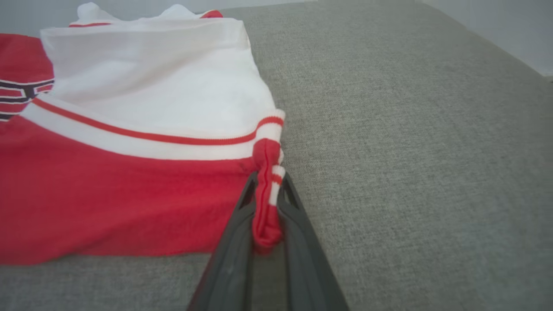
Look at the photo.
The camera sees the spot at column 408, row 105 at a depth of 5 inches.
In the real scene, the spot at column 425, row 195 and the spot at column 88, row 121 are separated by 7 inches, point to point.
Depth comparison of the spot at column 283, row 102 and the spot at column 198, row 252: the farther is the spot at column 283, row 102.
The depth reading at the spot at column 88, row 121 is 4 inches.
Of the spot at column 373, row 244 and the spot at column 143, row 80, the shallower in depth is the spot at column 373, row 244.
